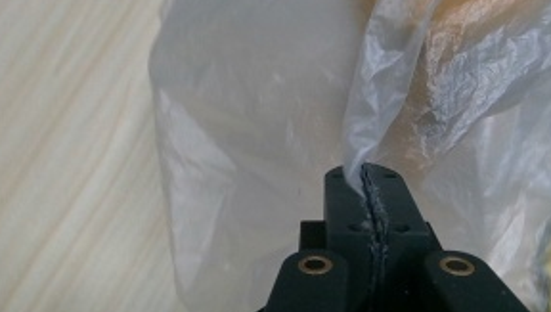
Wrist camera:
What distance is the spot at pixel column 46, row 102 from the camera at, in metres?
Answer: 0.267
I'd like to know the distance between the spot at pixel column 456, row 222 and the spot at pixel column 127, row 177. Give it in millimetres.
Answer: 178
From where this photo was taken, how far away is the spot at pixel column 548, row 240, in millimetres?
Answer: 192
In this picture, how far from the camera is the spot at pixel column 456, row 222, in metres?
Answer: 0.195
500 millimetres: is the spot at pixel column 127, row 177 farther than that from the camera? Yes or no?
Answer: no
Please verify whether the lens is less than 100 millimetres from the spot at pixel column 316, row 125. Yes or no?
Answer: no
